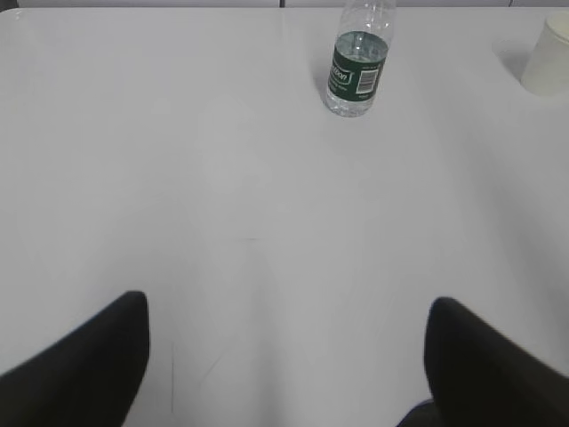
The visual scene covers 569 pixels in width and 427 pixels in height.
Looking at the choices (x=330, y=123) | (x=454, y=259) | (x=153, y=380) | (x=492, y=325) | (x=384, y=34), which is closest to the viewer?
(x=153, y=380)

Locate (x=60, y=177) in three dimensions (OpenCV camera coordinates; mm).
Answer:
(-218, -21, 430)

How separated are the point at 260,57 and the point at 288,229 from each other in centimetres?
28.0

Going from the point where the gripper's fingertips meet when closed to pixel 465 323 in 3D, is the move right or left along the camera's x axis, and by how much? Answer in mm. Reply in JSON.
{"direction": "right", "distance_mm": 39}

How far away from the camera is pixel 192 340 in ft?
1.10

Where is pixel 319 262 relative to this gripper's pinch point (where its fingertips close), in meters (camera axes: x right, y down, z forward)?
(0.029, 0.025, 0.267)

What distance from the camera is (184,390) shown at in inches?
12.37

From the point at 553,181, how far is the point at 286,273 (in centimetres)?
30.9

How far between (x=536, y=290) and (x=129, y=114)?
17.49 inches

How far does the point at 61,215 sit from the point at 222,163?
0.16m

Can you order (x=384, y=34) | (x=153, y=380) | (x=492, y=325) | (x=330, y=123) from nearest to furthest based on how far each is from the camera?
(x=153, y=380) < (x=492, y=325) < (x=384, y=34) < (x=330, y=123)

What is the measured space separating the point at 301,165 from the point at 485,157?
0.676ft

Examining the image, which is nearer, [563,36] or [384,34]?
[384,34]

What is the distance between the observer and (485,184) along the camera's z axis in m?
0.46

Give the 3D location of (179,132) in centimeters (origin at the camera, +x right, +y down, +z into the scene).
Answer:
(-11.6, -7.2, 48.1)

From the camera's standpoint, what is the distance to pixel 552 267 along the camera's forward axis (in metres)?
0.40

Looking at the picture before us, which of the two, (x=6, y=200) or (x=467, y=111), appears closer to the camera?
(x=6, y=200)

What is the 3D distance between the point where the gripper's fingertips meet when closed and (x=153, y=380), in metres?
0.24

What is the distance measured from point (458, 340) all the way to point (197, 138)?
41.2 cm

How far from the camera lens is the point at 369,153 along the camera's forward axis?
0.48 metres

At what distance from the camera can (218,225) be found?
40.6 cm

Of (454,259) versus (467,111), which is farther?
(467,111)

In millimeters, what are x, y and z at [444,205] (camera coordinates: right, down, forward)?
(159, 7, 438)

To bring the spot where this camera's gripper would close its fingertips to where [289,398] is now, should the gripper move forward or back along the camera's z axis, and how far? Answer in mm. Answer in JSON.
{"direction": "forward", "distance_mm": 194}

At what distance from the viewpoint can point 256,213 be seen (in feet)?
1.37

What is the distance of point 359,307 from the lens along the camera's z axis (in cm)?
36.3

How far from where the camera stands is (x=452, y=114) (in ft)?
1.74
